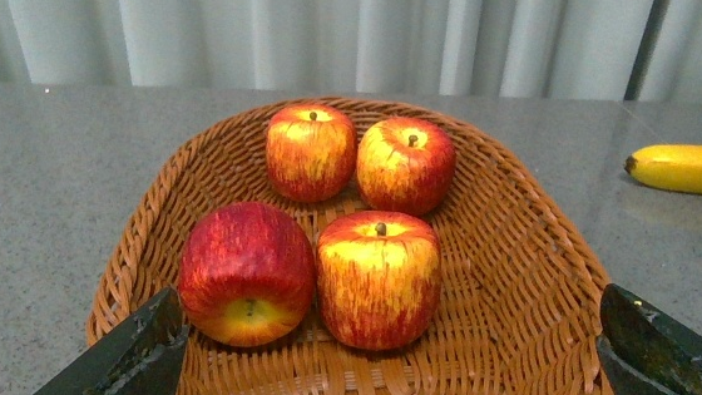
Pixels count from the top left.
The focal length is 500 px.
The side-to-side move that centers the gripper on the banana at pixel (690, 168) is 29.8cm to the right.
The forward offset of the red apple at pixel (310, 148) from the gripper's fingertips along the tool axis is 24.5cm.
In the photo, the red apple at pixel (310, 148) is found to the left of the gripper.
The forward distance from the fingertips along the tool axis to the banana at pixel (690, 168) is 30.2cm.
